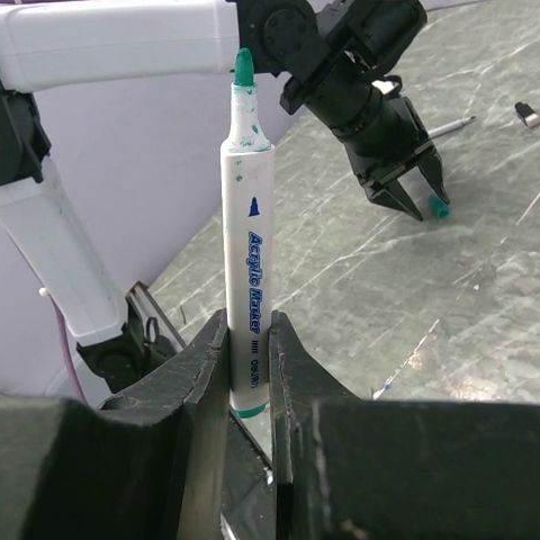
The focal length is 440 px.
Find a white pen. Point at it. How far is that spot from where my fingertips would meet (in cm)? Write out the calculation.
Where the fingertips would meet: at (250, 322), depth: about 14.9 cm
White pen: at (246, 152), depth: about 10.0 cm
Ahead = object depth - fingertip depth = 10.0 - 14.9 = -4.9 cm
Right of the fingertips: about 0.1 cm
Down from the fingertips: about -4.4 cm
Distance = sqrt(ahead^2 + right^2 + down^2) = sqrt((-4.9)^2 + 0.1^2 + (-4.4)^2) = 6.6 cm
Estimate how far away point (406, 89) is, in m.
0.676
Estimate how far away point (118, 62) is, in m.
0.331
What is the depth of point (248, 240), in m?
0.111
